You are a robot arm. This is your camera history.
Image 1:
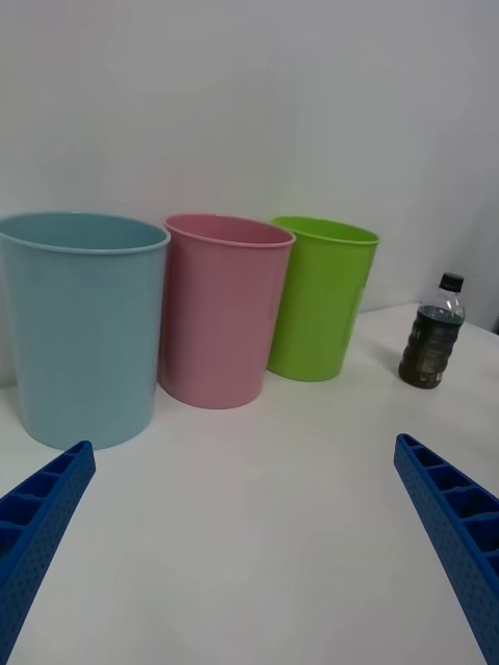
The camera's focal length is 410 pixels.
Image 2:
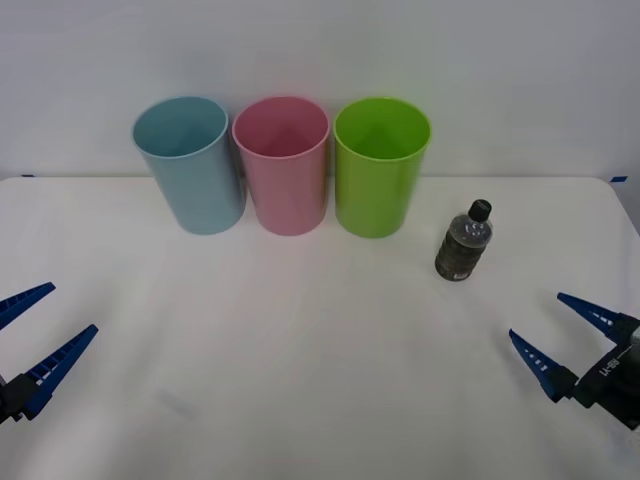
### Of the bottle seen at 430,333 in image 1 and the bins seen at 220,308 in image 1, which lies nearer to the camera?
The bins, it seems.

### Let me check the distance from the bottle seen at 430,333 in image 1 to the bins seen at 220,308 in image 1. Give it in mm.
They're about 340 mm apart.

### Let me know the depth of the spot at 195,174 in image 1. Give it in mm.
The spot at 195,174 in image 1 sits about 545 mm away.

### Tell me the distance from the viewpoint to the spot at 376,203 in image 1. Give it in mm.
The spot at 376,203 in image 1 sits about 791 mm away.

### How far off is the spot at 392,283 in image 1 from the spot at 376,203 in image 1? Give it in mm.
Estimated: 214 mm.

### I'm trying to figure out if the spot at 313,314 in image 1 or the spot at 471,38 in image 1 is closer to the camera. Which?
I'd say the spot at 313,314 in image 1.

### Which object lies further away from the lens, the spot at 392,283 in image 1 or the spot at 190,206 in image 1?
The spot at 392,283 in image 1 is more distant.

